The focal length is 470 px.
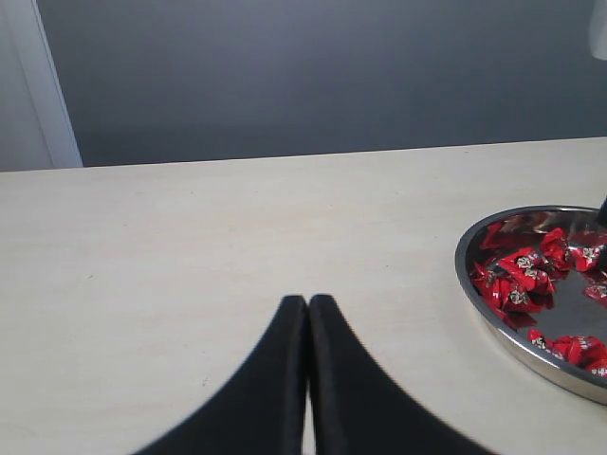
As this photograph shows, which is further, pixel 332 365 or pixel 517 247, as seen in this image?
pixel 517 247

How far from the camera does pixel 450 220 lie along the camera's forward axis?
21.66 inches

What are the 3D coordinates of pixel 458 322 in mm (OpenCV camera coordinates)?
(134, 99, 401)

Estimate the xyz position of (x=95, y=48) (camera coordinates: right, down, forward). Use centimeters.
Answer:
(-36.7, -28.1, 83.9)

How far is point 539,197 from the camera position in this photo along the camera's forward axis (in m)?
0.594

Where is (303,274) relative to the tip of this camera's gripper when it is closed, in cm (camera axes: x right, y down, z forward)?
(0.0, 3.5, 34.2)

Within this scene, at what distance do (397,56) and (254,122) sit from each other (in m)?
0.306

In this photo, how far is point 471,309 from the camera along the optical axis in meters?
0.413

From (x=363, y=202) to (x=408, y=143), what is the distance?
1.522ft

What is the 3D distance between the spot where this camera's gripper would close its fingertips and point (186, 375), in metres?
0.269

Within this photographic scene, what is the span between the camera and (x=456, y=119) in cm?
99.3

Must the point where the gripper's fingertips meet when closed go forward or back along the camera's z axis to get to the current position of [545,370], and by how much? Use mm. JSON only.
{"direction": "forward", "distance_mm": 208}

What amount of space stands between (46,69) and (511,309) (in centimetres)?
82.3

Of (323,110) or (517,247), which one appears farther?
(323,110)

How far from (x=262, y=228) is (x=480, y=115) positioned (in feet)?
2.162

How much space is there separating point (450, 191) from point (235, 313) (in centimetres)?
34.1

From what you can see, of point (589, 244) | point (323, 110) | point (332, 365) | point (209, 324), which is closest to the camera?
point (332, 365)

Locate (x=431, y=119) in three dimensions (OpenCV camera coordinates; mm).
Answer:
(272, -182, 985)

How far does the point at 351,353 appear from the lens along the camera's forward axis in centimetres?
8.8

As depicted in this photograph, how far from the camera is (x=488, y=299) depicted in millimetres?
407

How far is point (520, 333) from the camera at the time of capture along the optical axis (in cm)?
38.3

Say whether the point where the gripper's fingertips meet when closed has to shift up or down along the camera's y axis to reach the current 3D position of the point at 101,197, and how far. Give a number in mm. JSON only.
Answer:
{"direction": "up", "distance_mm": 43}

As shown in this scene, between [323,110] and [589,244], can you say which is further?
[323,110]

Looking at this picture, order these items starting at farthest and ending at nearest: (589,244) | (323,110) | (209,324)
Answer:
(323,110), (589,244), (209,324)

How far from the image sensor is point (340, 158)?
703 millimetres

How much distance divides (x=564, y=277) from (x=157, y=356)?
14.71 inches

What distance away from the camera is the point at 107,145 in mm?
929
